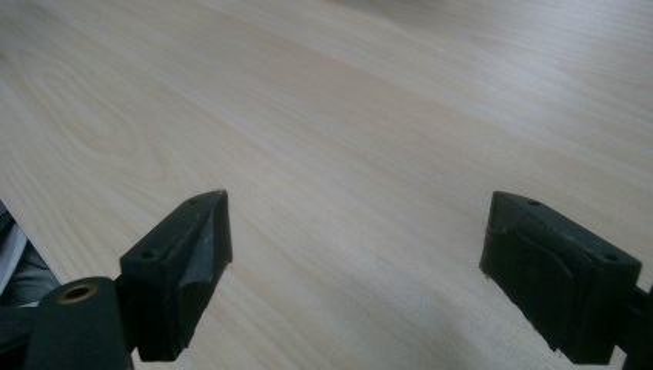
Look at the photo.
how far is pixel (148, 119) from pixel (371, 228) in real life
Report lengths in meters. A rough figure will do. About 0.15 m
Compute the norm of the vector from pixel (390, 90) to pixel (102, 20). Report lengths in meters. A rough figure will do. About 0.25 m
Which one is less deep in the scene, pixel (421, 79) or pixel (378, 238)? Pixel (378, 238)
Tell me how far it is between pixel (378, 238) and pixel (421, 79). Report lengths in meters. A rough figure will do. About 0.11 m
